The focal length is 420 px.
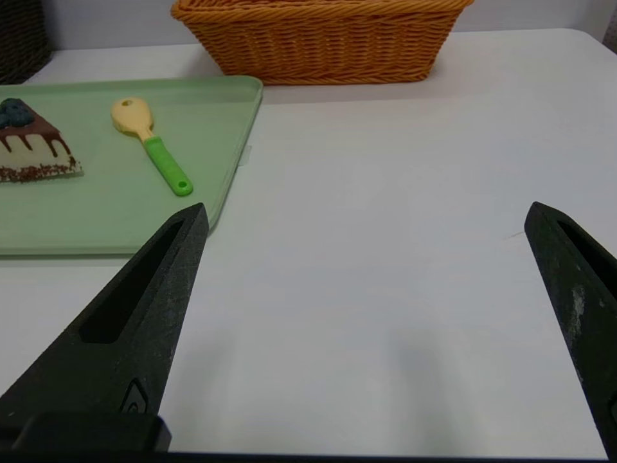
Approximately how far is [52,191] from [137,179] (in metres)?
0.066

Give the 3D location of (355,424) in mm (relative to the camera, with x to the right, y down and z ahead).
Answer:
(21, 84, 181)

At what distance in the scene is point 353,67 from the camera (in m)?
0.436

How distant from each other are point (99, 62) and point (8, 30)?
9.9cm

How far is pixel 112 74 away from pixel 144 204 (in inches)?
11.92

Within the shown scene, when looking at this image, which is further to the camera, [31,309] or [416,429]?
[31,309]

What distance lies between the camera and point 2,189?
0.345 meters

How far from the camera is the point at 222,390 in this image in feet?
0.653

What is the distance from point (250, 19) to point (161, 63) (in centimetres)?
21.2

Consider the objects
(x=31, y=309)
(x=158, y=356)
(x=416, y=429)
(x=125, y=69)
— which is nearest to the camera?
(x=158, y=356)

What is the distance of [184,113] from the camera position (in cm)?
42.2

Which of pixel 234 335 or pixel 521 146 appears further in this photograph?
pixel 521 146

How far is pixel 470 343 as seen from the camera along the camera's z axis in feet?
0.670

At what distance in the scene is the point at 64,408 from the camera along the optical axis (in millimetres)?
62

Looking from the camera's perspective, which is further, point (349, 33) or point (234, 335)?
point (349, 33)

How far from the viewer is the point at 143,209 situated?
0.309m

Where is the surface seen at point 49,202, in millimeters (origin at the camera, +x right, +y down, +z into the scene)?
(-197, -22, 326)

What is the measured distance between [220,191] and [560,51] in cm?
44.2

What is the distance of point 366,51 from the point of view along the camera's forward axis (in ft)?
1.360

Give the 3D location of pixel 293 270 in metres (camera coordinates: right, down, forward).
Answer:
(-0.009, 0.023, 0.253)

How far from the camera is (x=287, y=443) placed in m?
0.178

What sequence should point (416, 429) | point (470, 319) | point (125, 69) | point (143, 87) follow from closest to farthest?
point (416, 429) < point (470, 319) < point (143, 87) < point (125, 69)

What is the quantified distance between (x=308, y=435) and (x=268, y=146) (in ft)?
0.815
